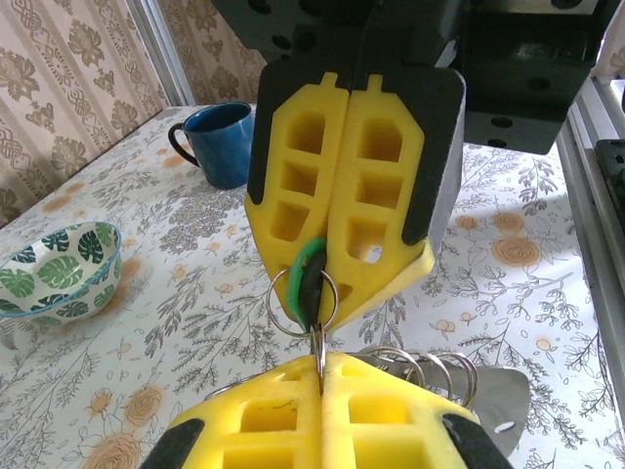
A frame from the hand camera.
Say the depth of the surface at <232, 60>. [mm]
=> 749 millimetres
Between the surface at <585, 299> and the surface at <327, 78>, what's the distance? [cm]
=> 29.8 centimetres
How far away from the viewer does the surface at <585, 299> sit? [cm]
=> 29.1 centimetres
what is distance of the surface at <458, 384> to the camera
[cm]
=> 23.4 centimetres
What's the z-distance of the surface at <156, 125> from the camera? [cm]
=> 73.3 centimetres
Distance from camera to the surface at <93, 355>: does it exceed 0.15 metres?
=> yes
